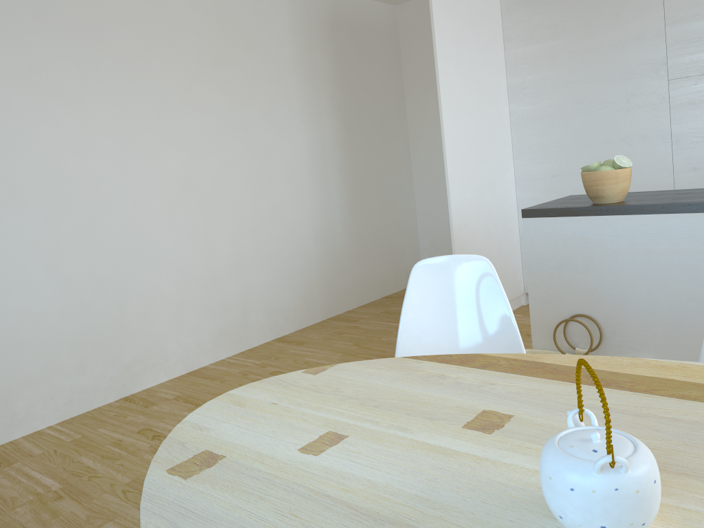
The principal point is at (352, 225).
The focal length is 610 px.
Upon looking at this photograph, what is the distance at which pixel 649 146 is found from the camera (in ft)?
13.2

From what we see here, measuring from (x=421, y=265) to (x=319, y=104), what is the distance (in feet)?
10.6

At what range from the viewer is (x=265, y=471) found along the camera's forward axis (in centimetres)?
104

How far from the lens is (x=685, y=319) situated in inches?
93.3

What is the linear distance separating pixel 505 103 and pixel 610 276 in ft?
7.64

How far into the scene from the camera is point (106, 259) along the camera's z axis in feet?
11.8

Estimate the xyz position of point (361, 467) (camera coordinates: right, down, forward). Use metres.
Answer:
(0.02, 0.40, 1.02)

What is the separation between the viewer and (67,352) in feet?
11.2

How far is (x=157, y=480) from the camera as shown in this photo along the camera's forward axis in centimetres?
105

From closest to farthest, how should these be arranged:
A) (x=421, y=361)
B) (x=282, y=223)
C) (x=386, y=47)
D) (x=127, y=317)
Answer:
1. (x=421, y=361)
2. (x=127, y=317)
3. (x=282, y=223)
4. (x=386, y=47)

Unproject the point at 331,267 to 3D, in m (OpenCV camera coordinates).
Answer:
(-0.17, 0.35, 5.07)

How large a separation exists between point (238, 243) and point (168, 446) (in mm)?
3199

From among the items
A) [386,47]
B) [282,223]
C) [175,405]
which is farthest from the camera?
[386,47]

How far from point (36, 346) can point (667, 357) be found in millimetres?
3080

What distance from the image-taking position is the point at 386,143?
18.6 feet

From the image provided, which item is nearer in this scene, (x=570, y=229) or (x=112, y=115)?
(x=570, y=229)

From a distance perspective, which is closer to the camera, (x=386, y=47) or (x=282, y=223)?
(x=282, y=223)

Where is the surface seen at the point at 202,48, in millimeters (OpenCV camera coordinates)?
(-1016, -1203, 4132)

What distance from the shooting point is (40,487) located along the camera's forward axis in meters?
2.63

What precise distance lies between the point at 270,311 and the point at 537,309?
2.32m

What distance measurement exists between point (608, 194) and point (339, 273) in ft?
9.47

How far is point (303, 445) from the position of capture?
1.12 meters

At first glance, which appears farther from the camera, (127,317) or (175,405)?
(127,317)
